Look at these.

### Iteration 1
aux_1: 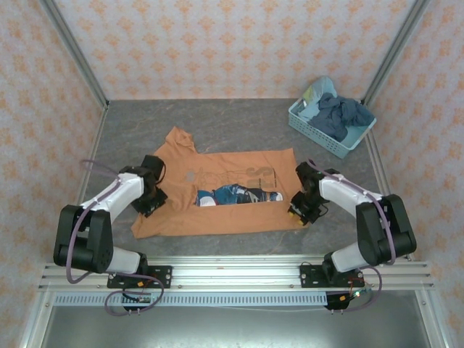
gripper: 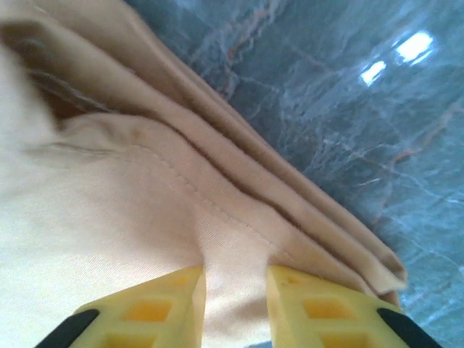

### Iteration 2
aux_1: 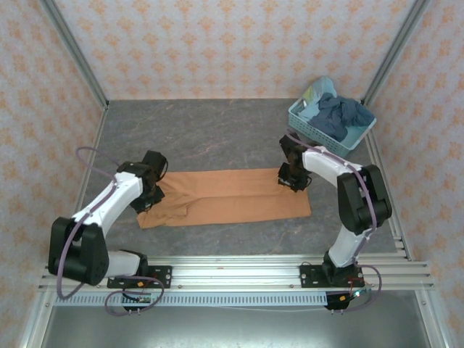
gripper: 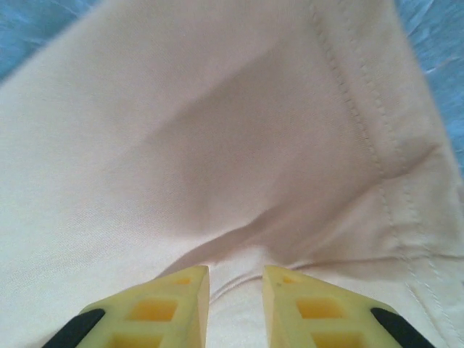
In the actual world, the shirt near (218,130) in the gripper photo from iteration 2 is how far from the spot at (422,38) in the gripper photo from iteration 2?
66 mm.
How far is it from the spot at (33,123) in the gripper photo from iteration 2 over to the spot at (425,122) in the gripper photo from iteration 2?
135 mm.
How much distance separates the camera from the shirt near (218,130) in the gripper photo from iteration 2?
96 mm.
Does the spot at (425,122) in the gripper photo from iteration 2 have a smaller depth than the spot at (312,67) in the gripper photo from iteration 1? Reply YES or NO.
NO.
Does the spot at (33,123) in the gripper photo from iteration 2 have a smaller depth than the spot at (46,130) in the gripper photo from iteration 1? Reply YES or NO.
NO.
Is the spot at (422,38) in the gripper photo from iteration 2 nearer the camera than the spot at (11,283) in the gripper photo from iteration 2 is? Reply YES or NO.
YES.
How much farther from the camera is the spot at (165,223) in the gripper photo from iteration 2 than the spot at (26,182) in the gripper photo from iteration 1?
36 mm.
